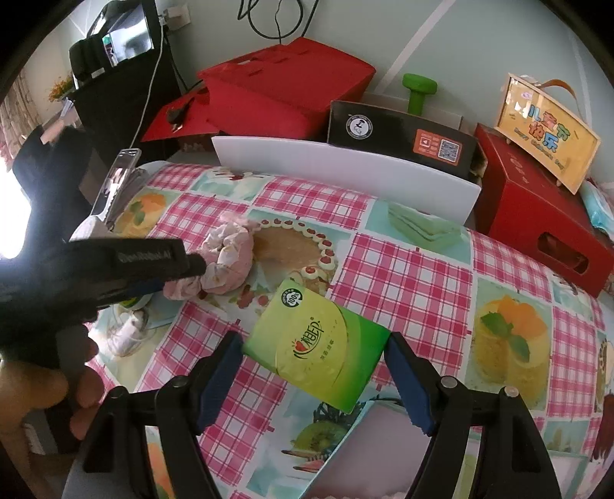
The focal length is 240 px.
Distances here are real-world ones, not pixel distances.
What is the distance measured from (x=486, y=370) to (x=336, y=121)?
0.30 meters

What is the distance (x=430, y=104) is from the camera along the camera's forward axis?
1.204 feet

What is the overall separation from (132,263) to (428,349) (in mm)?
195

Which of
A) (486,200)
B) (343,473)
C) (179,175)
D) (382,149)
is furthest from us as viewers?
(179,175)

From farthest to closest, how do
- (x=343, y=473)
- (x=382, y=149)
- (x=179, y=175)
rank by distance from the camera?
(x=179, y=175) > (x=382, y=149) > (x=343, y=473)

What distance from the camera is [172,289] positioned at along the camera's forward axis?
0.18 meters

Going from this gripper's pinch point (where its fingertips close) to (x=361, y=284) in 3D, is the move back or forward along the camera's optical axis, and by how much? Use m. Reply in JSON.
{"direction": "forward", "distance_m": 0.066}

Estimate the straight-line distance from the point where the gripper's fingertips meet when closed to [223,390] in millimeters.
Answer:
61

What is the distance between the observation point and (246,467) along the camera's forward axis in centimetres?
12.2

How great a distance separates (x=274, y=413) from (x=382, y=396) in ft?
0.26

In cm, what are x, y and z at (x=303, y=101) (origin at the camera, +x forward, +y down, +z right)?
(24.1, -21.2, -1.0)

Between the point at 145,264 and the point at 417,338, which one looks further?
the point at 417,338

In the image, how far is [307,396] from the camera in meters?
0.15

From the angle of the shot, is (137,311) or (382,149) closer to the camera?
(137,311)

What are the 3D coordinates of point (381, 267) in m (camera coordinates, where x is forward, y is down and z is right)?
(0.201, -0.003, 0.061)

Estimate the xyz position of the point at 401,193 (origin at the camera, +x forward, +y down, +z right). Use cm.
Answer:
(26.3, -9.4, 11.0)

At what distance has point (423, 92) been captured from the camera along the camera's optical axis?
322 mm

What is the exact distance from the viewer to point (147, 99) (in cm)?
35.7

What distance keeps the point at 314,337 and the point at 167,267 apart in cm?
7.9

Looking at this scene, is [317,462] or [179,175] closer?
[317,462]

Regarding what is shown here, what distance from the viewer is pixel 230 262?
0.632ft

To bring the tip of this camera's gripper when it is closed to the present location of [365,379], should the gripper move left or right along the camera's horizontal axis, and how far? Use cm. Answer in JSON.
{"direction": "right", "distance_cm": 2.3}

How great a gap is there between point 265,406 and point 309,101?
0.33 m

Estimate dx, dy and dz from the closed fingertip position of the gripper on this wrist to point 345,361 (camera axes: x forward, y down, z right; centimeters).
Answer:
(-2.8, 0.5, 1.4)

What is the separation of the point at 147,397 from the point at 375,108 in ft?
1.00

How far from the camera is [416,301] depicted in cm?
18.2

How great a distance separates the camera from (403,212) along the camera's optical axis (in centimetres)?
23.3
